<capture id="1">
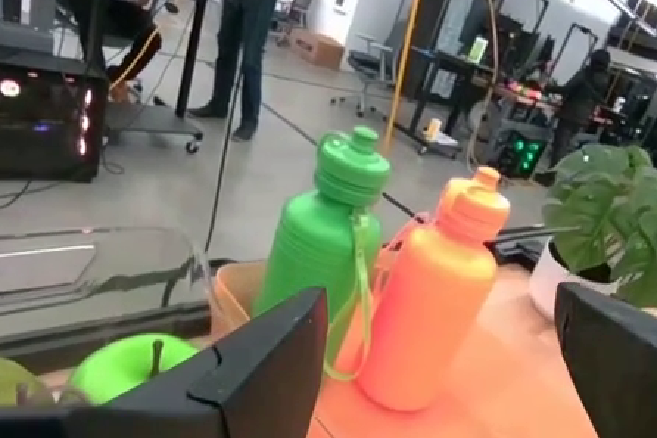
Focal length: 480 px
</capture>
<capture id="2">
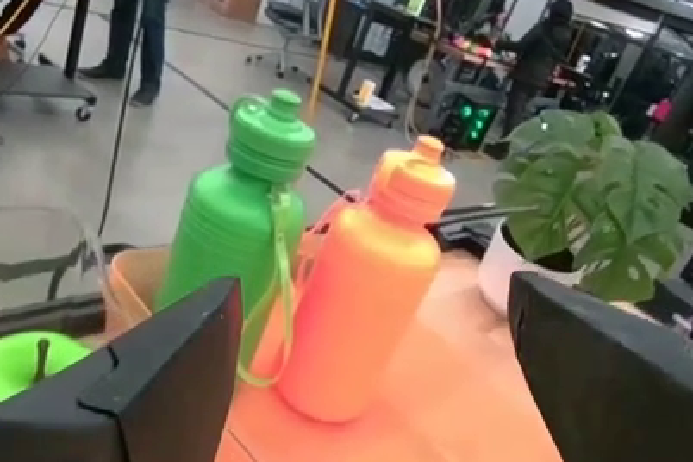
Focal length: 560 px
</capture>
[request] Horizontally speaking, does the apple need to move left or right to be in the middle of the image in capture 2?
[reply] right
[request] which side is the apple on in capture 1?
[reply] left
